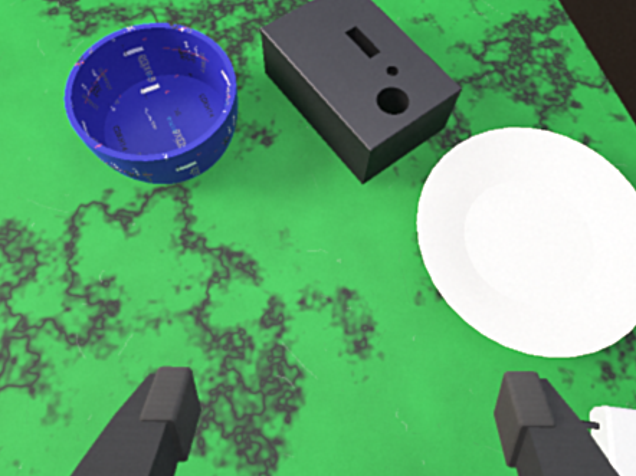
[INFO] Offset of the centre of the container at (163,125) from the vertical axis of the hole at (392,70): 15.6 centimetres
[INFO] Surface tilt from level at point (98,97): 79 degrees
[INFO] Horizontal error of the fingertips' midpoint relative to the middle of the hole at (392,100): 19.4 centimetres
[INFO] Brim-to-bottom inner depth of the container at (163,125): 4.3 centimetres
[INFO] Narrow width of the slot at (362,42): 1.0 centimetres
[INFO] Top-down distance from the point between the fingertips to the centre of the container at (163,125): 22.4 centimetres
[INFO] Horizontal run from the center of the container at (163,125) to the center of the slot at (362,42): 14.2 centimetres
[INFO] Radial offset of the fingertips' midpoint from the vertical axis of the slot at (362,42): 23.7 centimetres
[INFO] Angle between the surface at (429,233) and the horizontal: 22 degrees
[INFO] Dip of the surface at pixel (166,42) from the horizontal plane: 87 degrees
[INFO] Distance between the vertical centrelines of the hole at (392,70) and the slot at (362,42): 3.0 centimetres
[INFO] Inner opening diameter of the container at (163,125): 9.8 centimetres
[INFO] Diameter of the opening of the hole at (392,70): 0.8 centimetres
